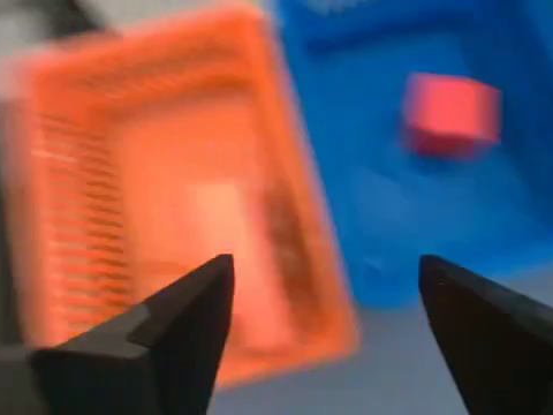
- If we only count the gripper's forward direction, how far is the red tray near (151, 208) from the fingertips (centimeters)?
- About 9.2 cm, forward only.
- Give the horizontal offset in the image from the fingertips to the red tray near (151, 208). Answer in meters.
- 0.086 m left.
